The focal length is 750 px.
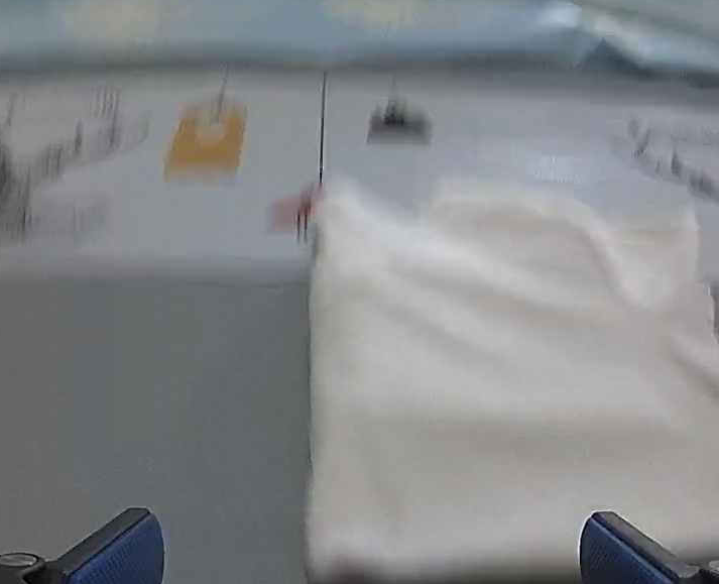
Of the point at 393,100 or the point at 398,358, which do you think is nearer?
the point at 398,358

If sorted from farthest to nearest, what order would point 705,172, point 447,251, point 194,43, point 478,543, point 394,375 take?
point 194,43 > point 705,172 > point 447,251 > point 394,375 > point 478,543

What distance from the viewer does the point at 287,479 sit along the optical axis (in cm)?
36.6

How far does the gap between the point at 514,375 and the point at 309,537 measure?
0.430ft

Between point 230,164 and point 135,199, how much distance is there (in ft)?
0.284

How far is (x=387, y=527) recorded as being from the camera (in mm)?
313

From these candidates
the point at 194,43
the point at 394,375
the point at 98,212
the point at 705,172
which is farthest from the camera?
the point at 194,43

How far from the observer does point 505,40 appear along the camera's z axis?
32.33 inches

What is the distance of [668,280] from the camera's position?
1.371 ft

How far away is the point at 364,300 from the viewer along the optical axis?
1.295ft

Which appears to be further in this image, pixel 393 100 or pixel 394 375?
pixel 393 100

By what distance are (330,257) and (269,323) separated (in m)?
0.065

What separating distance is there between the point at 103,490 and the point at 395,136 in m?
0.422

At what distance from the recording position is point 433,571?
0.998ft

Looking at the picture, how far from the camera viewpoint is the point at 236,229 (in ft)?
1.754

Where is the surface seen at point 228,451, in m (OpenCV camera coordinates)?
(-0.068, 0.082, 0.378)

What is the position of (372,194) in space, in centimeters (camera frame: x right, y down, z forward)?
(1.0, -7.6, 58.1)

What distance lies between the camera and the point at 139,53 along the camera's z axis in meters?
0.773

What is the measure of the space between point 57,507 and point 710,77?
0.850m

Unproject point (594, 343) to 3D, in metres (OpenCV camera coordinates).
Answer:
(0.124, 0.026, 0.384)

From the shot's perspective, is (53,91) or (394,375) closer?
(394,375)

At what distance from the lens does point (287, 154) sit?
0.623 meters

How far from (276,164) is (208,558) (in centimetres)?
36.0
